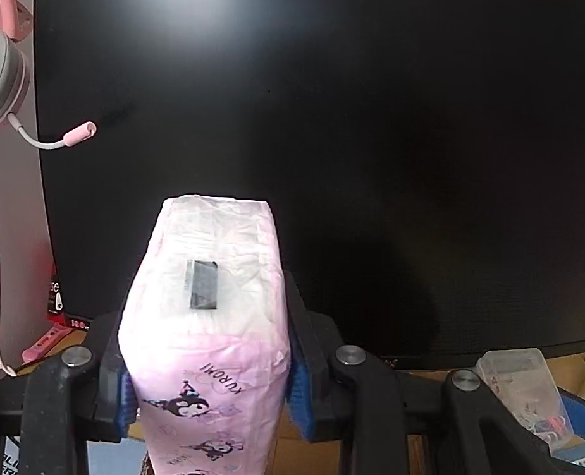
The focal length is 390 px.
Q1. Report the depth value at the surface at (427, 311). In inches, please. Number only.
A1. 12.5

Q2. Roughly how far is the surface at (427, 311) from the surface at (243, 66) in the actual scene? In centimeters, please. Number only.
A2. 24.2

